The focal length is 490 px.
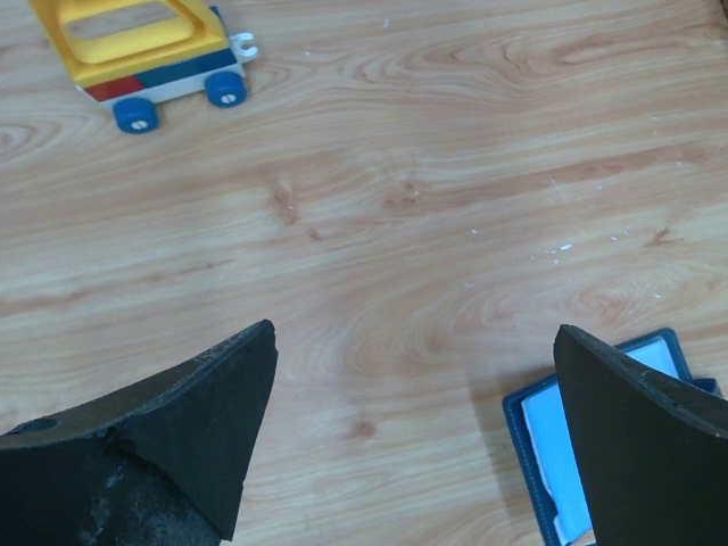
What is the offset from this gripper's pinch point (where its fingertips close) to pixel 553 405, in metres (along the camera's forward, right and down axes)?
(0.156, 0.106, 0.067)

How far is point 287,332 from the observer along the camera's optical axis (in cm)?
35.5

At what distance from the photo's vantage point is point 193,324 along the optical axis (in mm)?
358

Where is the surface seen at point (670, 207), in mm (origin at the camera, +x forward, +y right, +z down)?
(352, 235, -50)

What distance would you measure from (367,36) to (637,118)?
21.9cm

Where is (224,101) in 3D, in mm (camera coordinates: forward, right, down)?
(365, -98, -122)

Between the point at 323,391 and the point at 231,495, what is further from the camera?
the point at 323,391

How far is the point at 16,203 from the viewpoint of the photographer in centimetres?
37.4

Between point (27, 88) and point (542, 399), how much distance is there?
42.3 centimetres

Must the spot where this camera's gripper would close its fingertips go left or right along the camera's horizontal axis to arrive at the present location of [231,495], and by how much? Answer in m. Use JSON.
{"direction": "left", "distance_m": 0.047}

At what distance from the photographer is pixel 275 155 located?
37.0 centimetres

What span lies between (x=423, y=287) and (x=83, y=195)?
251 millimetres

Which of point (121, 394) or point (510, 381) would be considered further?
point (510, 381)

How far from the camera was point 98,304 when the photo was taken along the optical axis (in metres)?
0.363

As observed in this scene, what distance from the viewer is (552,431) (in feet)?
0.989

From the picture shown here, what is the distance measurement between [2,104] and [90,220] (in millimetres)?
107

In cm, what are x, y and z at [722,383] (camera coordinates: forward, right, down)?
(33.5, 26.7, 8.3)

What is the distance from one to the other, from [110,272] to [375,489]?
0.786 ft

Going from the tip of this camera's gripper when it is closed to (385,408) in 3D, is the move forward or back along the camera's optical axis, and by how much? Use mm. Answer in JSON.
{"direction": "forward", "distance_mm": 197}

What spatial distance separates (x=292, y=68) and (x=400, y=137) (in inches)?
3.79

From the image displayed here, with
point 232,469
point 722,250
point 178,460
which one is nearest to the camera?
point 178,460

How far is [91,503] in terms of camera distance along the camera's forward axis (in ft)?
0.227

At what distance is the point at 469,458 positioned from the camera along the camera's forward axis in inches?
13.32

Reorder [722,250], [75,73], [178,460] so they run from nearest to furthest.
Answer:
[178,460]
[75,73]
[722,250]

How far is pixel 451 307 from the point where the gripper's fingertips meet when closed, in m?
0.209

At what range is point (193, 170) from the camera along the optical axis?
371 millimetres

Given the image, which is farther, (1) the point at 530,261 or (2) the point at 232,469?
(1) the point at 530,261
